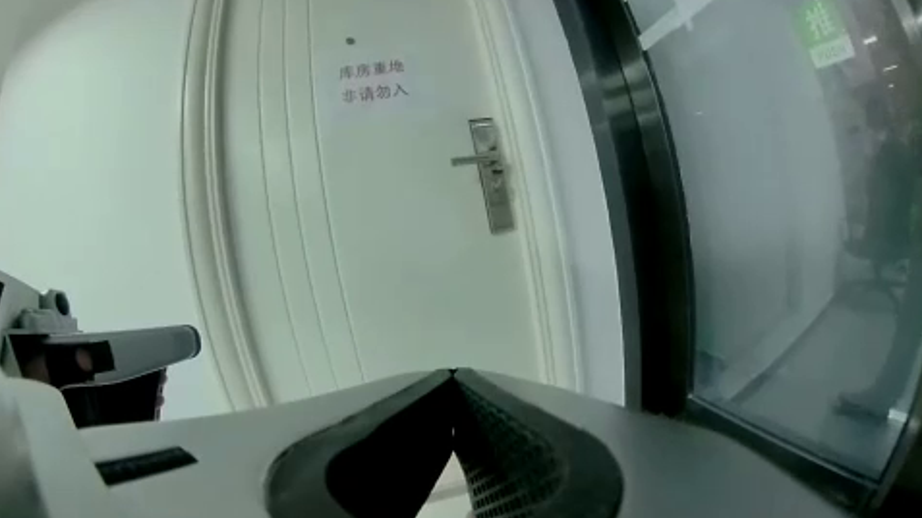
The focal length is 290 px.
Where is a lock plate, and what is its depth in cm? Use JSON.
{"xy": [489, 171], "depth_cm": 81.9}
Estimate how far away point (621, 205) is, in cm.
80.8
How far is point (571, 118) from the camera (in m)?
0.839
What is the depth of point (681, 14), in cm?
54.3
